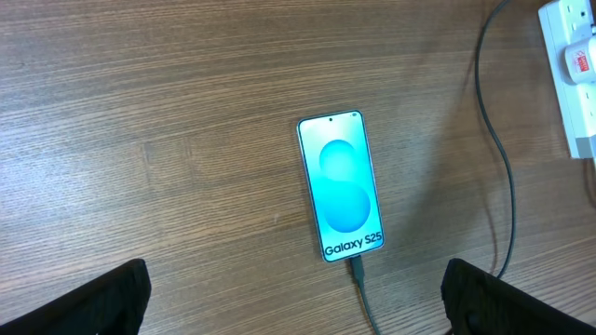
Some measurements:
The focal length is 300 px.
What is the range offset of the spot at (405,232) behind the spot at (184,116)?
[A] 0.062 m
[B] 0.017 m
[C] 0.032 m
[A]
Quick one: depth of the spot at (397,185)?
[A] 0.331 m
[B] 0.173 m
[A]
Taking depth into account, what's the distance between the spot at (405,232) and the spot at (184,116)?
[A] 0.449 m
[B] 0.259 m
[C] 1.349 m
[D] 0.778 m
[B]
